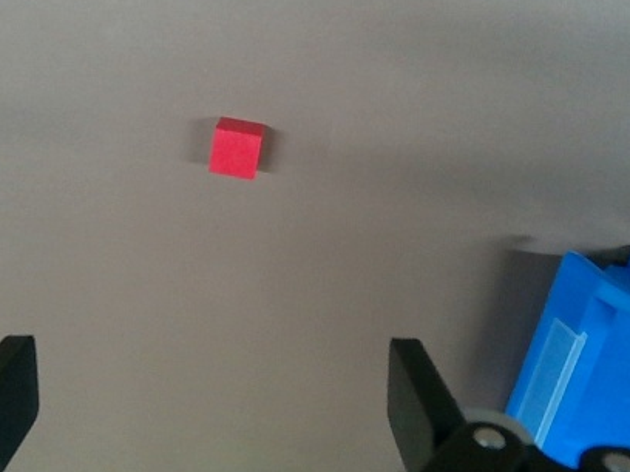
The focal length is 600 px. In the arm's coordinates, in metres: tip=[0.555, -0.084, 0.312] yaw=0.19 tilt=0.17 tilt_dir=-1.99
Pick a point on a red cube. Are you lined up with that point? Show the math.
Red cube: at (240, 148)
Going straight down, the gripper lands at: (278, 137)
Error right in the picture ~ -0.027 m
Error up in the picture ~ -0.002 m
Picture right, in the arm's axes = (cos(yaw), sin(yaw)) = (cos(0.19), sin(0.19)) = (0.982, 0.189)
Picture up, in the arm's axes = (-sin(yaw), cos(yaw)) = (-0.189, 0.982)
Move = error right * picture right + error up * picture up = -0.027 * (0.982, 0.189) + (-0.002) * (-0.189, 0.982) = (-0.026, -0.007) m
Goal = tip + move = (0.555, -0.084) + (-0.026, -0.007) = (0.529, -0.091) m
Length of the move = sqrt((-0.026)**2 + (-0.007)**2) = 0.027 m
Lined up (within 0.02 m)? 0.027 >= 0.02, so no
